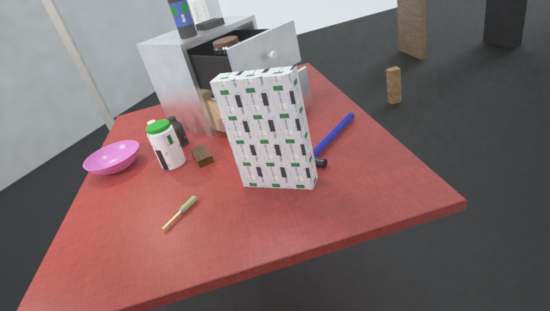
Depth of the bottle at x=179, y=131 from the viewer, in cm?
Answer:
Approximately 123.7 cm.
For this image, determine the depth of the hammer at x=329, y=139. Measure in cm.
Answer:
Approximately 104.7 cm.
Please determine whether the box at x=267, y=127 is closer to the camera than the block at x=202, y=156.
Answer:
Yes.
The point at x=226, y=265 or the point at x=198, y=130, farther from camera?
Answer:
The point at x=198, y=130.
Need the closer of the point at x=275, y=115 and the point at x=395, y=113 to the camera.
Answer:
The point at x=275, y=115.
